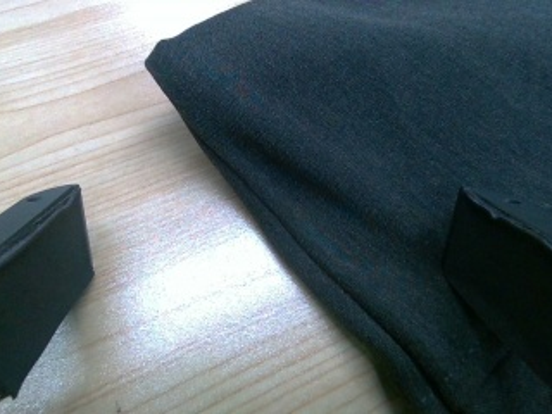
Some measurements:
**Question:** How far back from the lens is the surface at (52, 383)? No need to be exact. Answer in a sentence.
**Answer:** From the viewpoint of this photo, the surface at (52, 383) is 3 inches away.

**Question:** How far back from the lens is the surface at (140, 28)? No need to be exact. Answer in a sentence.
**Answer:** From the viewpoint of this photo, the surface at (140, 28) is 5 inches away.

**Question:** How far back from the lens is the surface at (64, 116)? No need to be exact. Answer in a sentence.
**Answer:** From the viewpoint of this photo, the surface at (64, 116) is 4 inches away.

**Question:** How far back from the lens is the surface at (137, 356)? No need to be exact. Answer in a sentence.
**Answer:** From the viewpoint of this photo, the surface at (137, 356) is 3 inches away.

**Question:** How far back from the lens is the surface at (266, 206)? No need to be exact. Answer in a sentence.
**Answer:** From the viewpoint of this photo, the surface at (266, 206) is 4 inches away.

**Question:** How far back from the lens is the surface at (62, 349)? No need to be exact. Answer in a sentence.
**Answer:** From the viewpoint of this photo, the surface at (62, 349) is 3 inches away.

